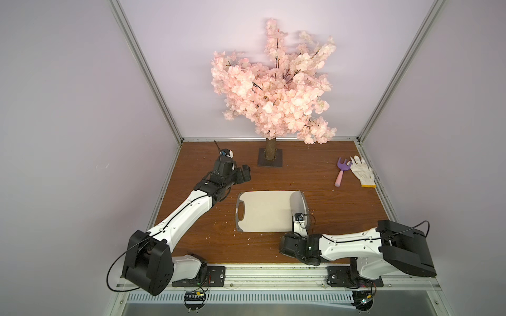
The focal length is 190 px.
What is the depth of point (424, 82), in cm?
92.7
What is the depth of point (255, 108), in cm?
75.5
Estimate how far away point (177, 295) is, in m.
0.721
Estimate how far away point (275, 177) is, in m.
1.055
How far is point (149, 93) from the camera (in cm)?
96.6
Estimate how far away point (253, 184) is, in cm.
103.2
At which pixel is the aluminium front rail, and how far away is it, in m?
(236, 277), 0.763 m
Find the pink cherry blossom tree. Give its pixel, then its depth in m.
(283, 94), 0.659 m
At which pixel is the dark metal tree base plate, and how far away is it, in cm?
(262, 160), 112.5 cm
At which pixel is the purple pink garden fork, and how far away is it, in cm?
(344, 166), 107.5 cm
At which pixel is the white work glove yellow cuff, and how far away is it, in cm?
(365, 174), 105.4 cm
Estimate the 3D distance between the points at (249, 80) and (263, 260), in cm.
70.0
